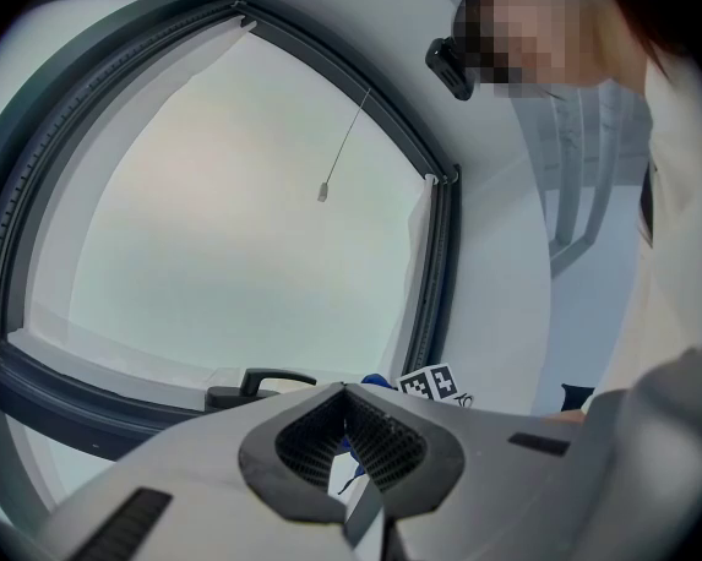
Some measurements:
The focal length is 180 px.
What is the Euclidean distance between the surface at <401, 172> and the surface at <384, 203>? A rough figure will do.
158 millimeters
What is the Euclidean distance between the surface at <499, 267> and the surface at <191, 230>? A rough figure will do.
654 millimeters
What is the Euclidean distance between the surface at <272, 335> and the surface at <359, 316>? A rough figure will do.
191 millimeters
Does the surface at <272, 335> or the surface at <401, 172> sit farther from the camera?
the surface at <401, 172>
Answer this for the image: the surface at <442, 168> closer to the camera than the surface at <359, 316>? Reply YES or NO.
NO
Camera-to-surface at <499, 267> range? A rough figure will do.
422 millimeters
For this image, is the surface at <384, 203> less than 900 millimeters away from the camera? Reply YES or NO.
YES
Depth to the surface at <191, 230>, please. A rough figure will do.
207 millimeters
